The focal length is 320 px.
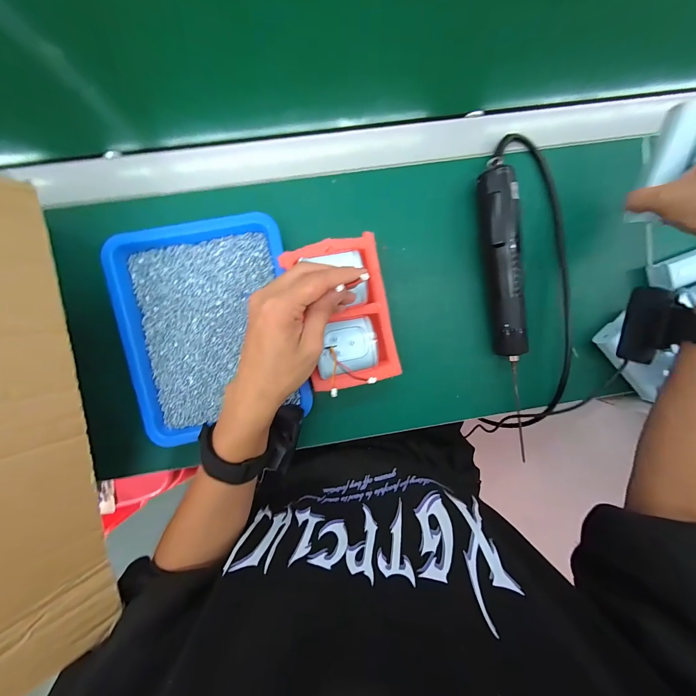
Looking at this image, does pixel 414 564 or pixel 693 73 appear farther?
pixel 693 73

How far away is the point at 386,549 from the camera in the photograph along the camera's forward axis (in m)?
0.28

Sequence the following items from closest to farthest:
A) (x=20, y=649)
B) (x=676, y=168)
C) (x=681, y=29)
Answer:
(x=20, y=649), (x=676, y=168), (x=681, y=29)

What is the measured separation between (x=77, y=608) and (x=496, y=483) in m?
0.70

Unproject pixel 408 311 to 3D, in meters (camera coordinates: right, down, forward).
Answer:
(0.072, -0.044, 0.390)

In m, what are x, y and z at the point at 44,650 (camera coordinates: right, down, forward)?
(-0.225, 0.225, 0.240)

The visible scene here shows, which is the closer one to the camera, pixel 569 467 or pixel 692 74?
pixel 569 467

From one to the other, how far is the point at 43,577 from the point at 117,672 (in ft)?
0.31

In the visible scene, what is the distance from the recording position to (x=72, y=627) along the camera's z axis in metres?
0.25

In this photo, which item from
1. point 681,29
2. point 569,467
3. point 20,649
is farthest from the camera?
point 681,29

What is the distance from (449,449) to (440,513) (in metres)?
0.18

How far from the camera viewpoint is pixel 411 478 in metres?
0.33

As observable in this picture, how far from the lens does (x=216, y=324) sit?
1.146 feet

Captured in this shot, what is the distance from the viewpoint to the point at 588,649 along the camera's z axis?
18.5cm

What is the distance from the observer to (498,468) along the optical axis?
2.303 feet

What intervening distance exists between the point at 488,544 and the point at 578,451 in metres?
0.46

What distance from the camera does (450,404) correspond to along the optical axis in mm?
384

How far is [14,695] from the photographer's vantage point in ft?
0.74

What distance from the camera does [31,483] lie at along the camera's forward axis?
0.23 metres

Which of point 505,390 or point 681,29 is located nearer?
point 505,390

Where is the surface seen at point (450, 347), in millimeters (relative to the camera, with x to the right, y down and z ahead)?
(121, -1, 383)

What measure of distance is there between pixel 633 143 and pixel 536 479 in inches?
22.63

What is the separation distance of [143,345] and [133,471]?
0.14m
